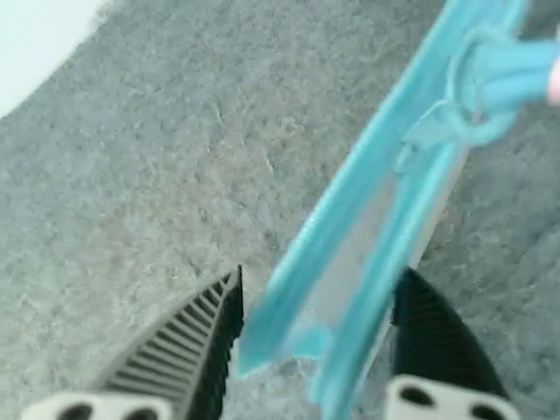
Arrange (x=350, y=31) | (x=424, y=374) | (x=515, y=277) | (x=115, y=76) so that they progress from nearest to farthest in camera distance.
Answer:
(x=424, y=374) < (x=515, y=277) < (x=350, y=31) < (x=115, y=76)

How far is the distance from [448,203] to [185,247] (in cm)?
15.6

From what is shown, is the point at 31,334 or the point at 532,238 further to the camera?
the point at 31,334

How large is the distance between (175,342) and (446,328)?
0.211ft

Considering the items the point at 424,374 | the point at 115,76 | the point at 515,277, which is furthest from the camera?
the point at 115,76

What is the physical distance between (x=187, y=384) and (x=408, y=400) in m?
0.04

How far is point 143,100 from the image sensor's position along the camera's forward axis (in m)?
0.28

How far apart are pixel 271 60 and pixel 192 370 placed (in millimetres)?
212

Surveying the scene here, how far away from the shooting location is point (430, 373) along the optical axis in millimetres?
83

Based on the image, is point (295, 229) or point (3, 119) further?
point (3, 119)

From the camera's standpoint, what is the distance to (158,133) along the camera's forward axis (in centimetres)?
27.1

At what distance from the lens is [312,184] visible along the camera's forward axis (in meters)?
0.23

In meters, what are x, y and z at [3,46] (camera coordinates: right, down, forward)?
(-0.227, -0.137, 0.323)

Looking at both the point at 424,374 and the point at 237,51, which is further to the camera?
the point at 237,51

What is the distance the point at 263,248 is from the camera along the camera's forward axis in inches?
9.13

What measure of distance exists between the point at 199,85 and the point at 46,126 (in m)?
0.14

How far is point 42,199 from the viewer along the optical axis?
0.30m

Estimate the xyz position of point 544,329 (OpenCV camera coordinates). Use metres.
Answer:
(0.122, 0.053, 0.181)

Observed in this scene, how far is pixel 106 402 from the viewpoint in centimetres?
7.3

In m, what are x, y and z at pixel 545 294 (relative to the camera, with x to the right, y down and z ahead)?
(0.123, 0.038, 0.183)

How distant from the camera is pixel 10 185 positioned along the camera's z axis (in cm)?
31.2

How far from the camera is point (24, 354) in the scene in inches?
11.06

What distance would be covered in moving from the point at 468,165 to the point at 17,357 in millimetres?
323
